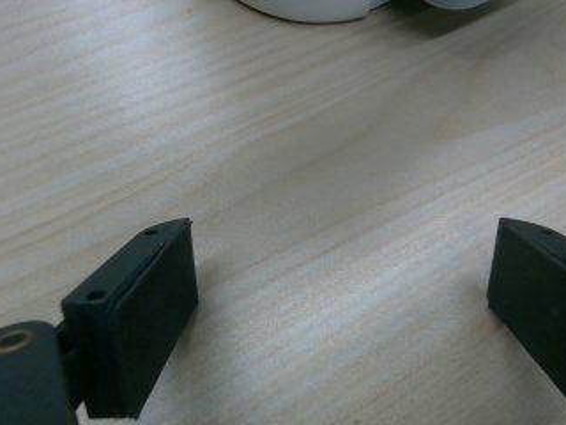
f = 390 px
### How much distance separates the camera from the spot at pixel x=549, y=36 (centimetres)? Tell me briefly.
It's about 15.7 centimeters away.

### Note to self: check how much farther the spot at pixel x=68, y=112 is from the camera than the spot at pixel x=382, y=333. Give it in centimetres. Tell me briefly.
Roughly 4.3 centimeters.

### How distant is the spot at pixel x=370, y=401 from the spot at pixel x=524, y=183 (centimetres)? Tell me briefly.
approx 8.6 centimeters

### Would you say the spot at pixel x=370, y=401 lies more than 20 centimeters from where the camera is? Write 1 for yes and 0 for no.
0

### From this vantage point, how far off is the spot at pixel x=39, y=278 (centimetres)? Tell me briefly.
11.3 centimeters.

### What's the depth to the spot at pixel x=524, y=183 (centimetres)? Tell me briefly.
The spot at pixel x=524, y=183 sits about 12.2 centimeters away.

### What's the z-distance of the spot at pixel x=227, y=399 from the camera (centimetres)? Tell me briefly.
The depth is 9.6 centimeters.

